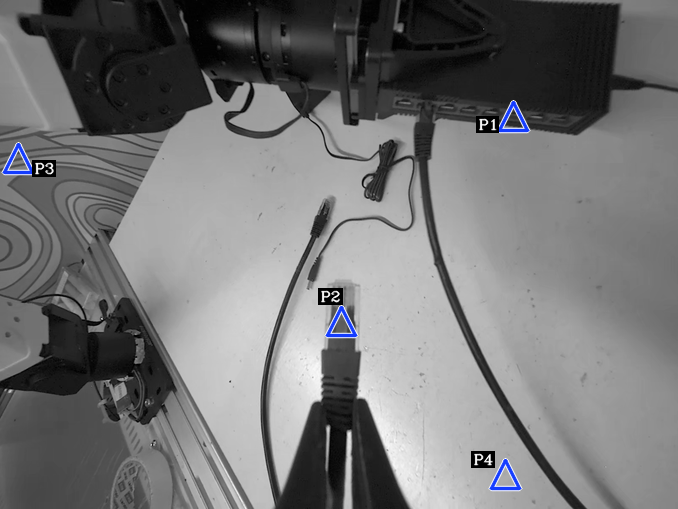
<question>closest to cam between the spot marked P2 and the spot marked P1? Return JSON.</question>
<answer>{"estimate": "spot marked P2"}</answer>
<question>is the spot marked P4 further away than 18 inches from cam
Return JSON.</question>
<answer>{"estimate": false}</answer>
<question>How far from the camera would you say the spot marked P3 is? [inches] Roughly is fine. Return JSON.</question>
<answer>{"estimate_in": 19}</answer>
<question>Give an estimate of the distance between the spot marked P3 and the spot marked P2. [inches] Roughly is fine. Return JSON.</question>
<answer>{"estimate_in": 27}</answer>
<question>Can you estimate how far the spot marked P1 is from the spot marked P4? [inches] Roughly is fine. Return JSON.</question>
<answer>{"estimate_in": 9}</answer>
